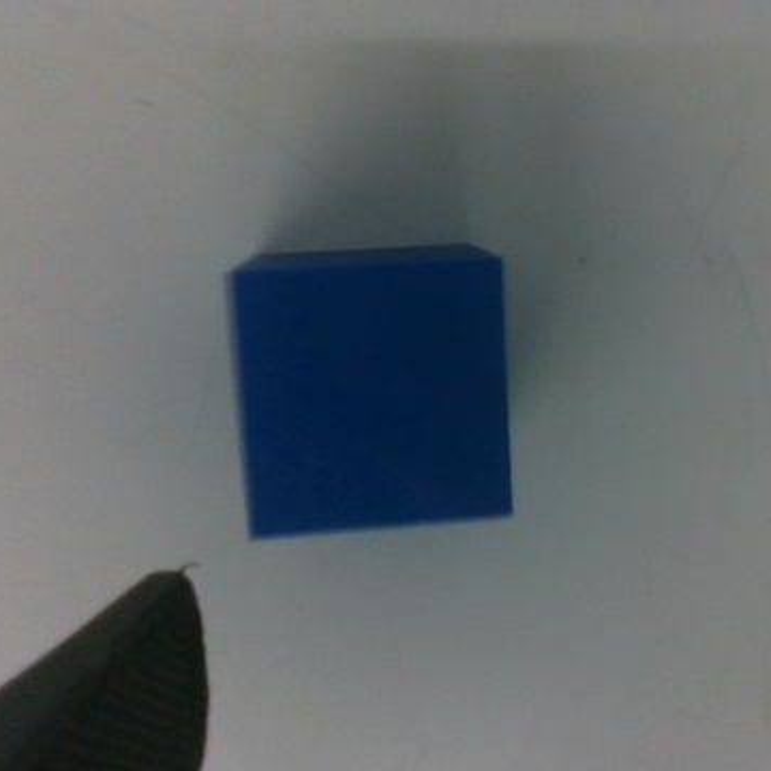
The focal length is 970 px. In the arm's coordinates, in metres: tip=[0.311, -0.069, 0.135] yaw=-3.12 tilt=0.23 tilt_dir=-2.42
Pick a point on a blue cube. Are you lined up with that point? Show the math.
Blue cube: pixel (371, 390)
Going straight down, the gripper lands at: (429, 483)
Gap right in the picture ≈ -0.010 m
Gap up in the picture ≈ 0.018 m
Picture right, in the arm's axes = (cos(yaw), sin(yaw)) = (cos(-3.12), sin(-3.12)) = (-1.000, -0.022)
Picture up, in the arm's axes = (-sin(yaw), cos(yaw)) = (0.022, -1.000)
Move = gap right × picture right + gap up × picture up = -0.010 × (-1.000, -0.022) + 0.018 × (0.022, -1.000) = (0.010, -0.018) m
Target = tip + move = (0.311, -0.069) + (0.010, -0.018) = (0.321, -0.087) m
Length of the move = √(0.010² + (-0.018)²) = 0.021 m
Lined up (within 0.02 m)? 0.021 ≥ 0.02, so no
